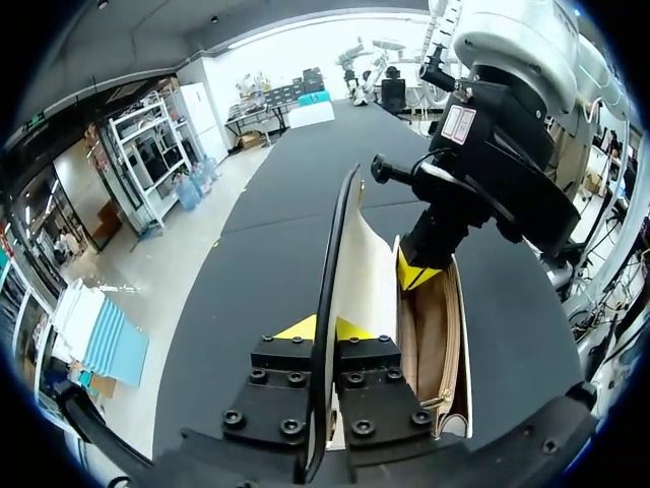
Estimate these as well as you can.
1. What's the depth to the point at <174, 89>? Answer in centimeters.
293.4
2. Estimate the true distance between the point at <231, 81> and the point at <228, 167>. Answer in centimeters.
263.1
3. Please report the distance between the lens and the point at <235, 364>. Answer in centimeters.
26.6
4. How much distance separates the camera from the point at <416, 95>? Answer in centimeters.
358.7
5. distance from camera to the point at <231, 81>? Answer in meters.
4.034
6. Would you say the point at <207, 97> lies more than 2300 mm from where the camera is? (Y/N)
Y
